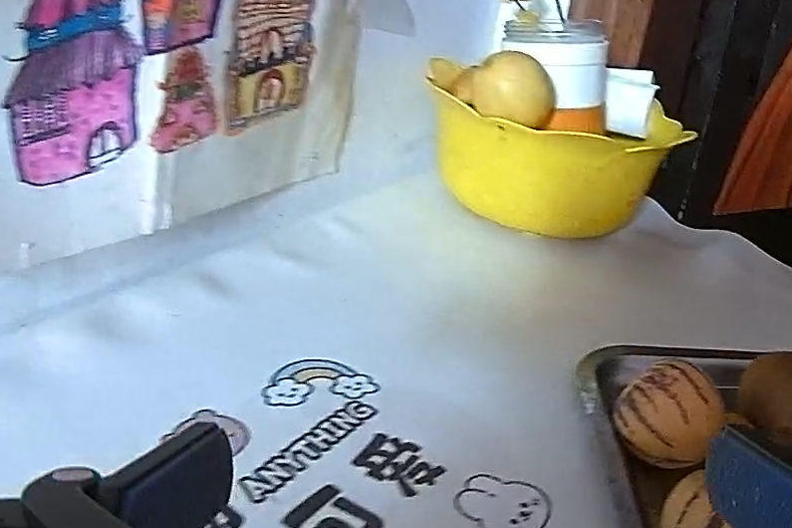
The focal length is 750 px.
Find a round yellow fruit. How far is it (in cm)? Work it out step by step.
Location: (514, 89)
Opposite edges: (473, 77), (554, 97)
Size in the image = sqrt((554 - 473)**2 + (97 - 77)**2) = 83 px
True size ~ 5.6 cm
Depth = focal length * true size / size in the image = 750 * 5.6 / 83 = 50.6 cm
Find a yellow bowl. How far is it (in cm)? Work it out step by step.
Location: (553, 185)
Opposite edges: (437, 152), (654, 175)
Size in the image = sqrt((654 - 437)**2 + (175 - 152)**2) = 218 px
True size ~ 16.5 cm
Depth = focal length * true size / size in the image = 750 * 16.5 / 218 = 56.8 cm
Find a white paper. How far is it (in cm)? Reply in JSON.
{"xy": [35, 149], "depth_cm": 31.2}
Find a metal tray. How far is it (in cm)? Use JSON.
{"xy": [603, 370], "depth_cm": 40.3}
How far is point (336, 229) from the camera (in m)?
0.518
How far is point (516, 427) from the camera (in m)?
0.357
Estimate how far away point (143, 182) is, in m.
0.373
